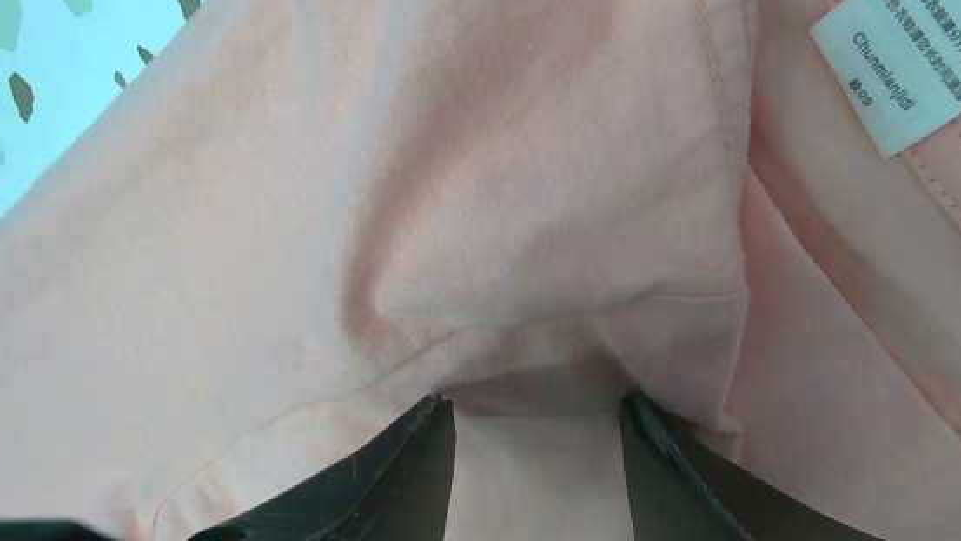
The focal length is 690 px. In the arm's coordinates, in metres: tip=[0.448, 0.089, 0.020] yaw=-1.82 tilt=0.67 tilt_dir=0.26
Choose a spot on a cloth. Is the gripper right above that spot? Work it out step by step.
Cloth: at (534, 162)
Going straight down, the gripper lands at: (548, 397)
Gap right in the picture ≈ -0.001 m
Gap up in the picture ≈ 0.053 m
Picture right, in the arm's axes = (cos(yaw), sin(yaw)) = (cos(-1.82), sin(-1.82)) = (-0.247, -0.969)
Picture up, in the arm's axes = (-sin(yaw), cos(yaw)) = (0.969, -0.247)
Move = gap right × picture right + gap up × picture up = -0.001 × (-0.247, -0.969) + 0.053 × (0.969, -0.247) = (0.052, -0.012) m
New position = tip + move = (0.448, 0.089) + (0.052, -0.012) = (0.500, 0.077) m
Distance to move = √(0.052² + (-0.012)²) = 0.053 m
Lined up (within 0.02 m)? 0.053 ≥ 0.02, so no
